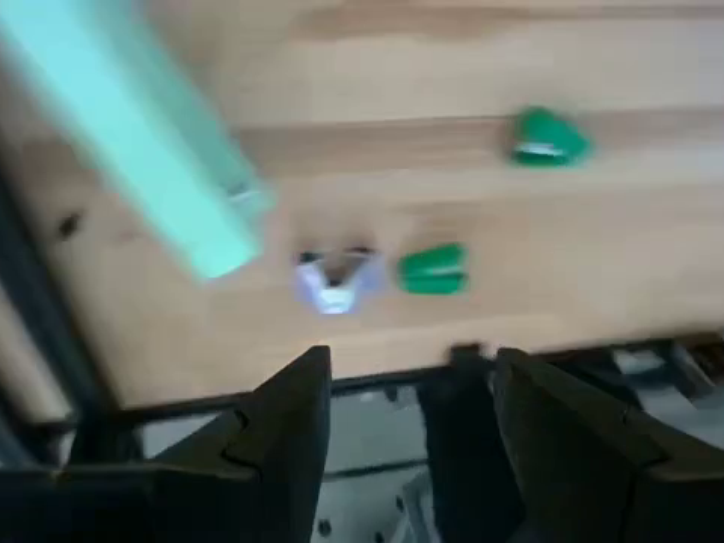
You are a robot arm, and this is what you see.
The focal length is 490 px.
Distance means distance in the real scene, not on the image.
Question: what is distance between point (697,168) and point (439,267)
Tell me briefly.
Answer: About 6.3 inches apart.

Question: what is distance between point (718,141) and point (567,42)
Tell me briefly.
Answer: About 4.8 inches apart.

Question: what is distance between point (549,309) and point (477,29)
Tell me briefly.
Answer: About 7.9 inches apart.

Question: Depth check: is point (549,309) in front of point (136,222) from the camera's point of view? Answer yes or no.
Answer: No.

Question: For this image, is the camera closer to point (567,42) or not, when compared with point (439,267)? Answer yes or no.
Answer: Yes.

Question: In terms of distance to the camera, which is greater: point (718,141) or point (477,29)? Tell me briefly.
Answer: Point (718,141) lies farther out.

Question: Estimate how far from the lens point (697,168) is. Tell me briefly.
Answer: Roughly 10.9 inches.

